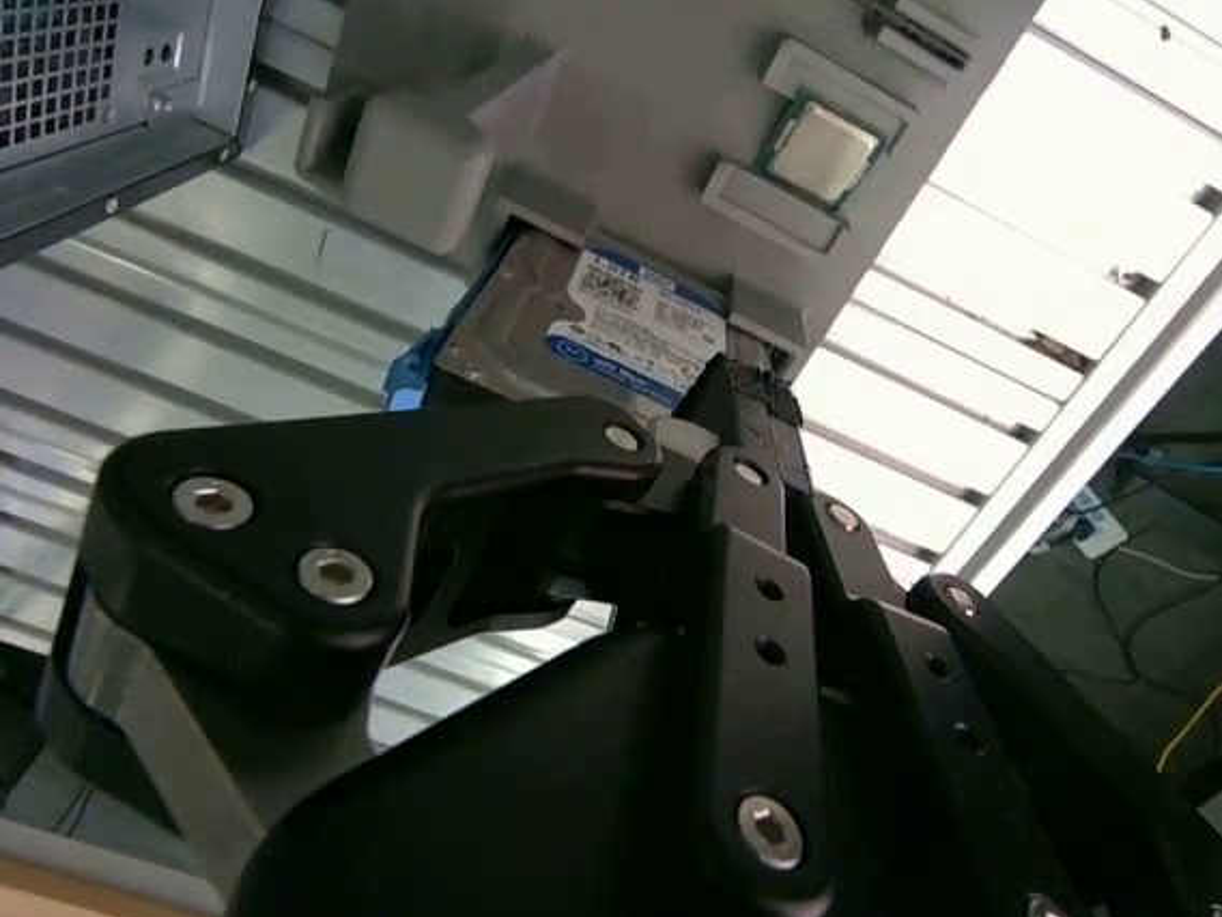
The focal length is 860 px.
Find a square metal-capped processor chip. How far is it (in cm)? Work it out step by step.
Location: (825, 151)
Opposite edges: (781, 131), (861, 176)
Span in pixels = √((861 - 781)² + (176 - 131)²) = 92 px
Real span ≈ 3.5 cm
Depth = focal length · real span / span in pixels = 860 · 3.5 / 92 = 32.7 cm
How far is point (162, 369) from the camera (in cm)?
39.2
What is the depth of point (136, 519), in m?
0.069
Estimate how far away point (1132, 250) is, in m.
0.347
